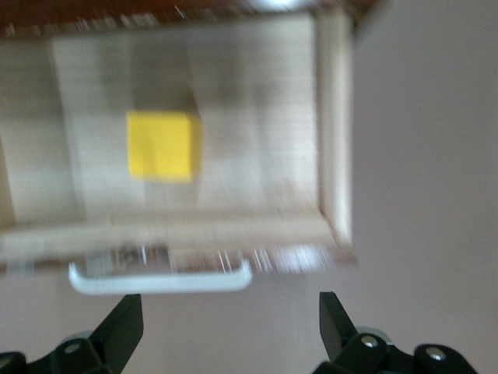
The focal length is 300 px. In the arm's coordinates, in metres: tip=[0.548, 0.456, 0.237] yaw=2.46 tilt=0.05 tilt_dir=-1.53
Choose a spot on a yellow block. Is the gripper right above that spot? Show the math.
Yellow block: at (161, 146)
Where the gripper would land: (238, 259)
Error right in the picture ≈ -0.056 m
Error up in the picture ≈ 0.087 m
Picture right, in the arm's axes = (cos(yaw), sin(yaw)) = (cos(2.46), sin(2.46)) = (-0.777, 0.630)
Picture up, in the arm's axes = (-sin(yaw), cos(yaw)) = (-0.630, -0.777)
Move = error right × picture right + error up × picture up = -0.056 × (-0.777, 0.630) + 0.087 × (-0.630, -0.777) = (-0.011, -0.103) m
New position = tip + move = (0.548, 0.456) + (-0.011, -0.103) = (0.537, 0.353) m
Distance to move = √((-0.011)² + (-0.103)²) = 0.104 m
Lined up (within 0.02 m)? 0.104 ≥ 0.02, so no
